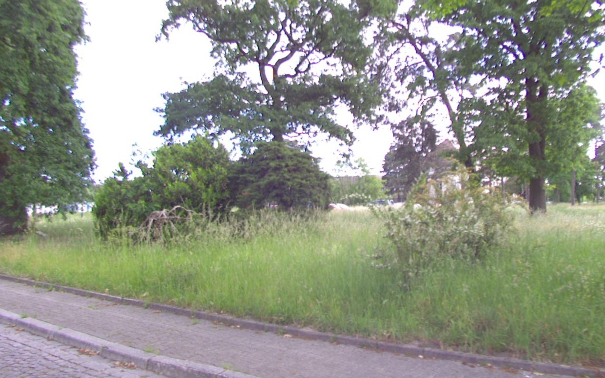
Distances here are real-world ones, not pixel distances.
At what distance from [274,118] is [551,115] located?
18.8 meters

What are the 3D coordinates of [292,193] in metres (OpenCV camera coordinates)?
(-0.28, 0.14, 16.13)

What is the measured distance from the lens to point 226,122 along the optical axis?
62.6 ft

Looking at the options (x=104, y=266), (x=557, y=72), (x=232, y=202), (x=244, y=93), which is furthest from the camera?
(x=244, y=93)

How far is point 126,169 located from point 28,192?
12.5 feet

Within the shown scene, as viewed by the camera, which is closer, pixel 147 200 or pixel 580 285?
pixel 580 285

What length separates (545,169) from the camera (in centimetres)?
3193

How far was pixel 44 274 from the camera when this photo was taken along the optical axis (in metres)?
10.00

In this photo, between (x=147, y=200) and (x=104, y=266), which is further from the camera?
(x=147, y=200)

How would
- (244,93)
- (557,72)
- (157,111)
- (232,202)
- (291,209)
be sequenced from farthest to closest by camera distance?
(157,111)
(244,93)
(232,202)
(291,209)
(557,72)

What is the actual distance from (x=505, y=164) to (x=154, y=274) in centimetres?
2668

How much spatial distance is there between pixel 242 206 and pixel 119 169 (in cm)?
460

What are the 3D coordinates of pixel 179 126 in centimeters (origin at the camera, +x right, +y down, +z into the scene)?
(-519, -255, 2176)

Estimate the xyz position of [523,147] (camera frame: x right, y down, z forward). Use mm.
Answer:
(14446, -2626, 32331)

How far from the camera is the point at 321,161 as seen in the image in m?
16.8

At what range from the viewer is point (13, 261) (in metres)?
12.1

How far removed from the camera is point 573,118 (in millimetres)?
29281

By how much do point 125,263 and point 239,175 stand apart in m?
7.68

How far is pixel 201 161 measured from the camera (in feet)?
53.8

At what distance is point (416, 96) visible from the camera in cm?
3441

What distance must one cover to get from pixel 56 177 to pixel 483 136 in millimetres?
23004

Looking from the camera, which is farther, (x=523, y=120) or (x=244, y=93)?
(x=523, y=120)

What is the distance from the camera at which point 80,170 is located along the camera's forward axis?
71.3 ft
